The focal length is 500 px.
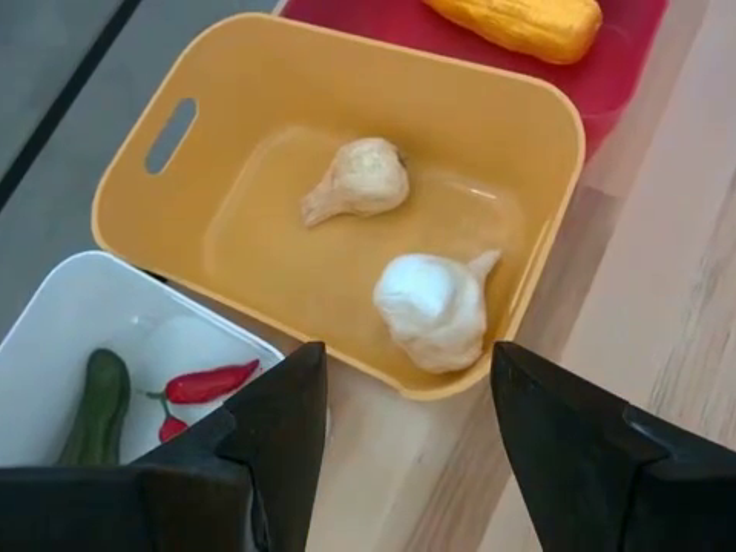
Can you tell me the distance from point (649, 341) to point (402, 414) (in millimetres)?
128

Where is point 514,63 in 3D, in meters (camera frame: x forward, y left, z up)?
(0.309, -0.091, 0.132)

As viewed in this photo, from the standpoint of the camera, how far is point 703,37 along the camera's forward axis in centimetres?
29.3

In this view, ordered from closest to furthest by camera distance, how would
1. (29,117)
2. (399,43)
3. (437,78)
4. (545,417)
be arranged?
1. (545,417)
2. (437,78)
3. (399,43)
4. (29,117)

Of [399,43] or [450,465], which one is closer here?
[450,465]

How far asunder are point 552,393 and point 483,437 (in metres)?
0.180

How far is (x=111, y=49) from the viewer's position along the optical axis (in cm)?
157.8

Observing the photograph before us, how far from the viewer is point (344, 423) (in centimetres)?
26.0

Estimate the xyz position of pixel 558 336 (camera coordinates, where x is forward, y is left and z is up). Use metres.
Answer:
(0.254, -0.097, -0.031)

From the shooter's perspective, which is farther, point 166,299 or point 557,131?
point 166,299

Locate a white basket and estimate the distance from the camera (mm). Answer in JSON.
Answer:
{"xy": [14, 390], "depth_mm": 229}

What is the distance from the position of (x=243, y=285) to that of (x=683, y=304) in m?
0.236

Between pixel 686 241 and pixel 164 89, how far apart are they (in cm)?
28.0

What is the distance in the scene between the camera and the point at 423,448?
0.816 feet

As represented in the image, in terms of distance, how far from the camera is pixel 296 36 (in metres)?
0.251

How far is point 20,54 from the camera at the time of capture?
166.2 centimetres

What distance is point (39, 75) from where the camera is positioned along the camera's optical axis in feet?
5.276

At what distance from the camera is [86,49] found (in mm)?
1604
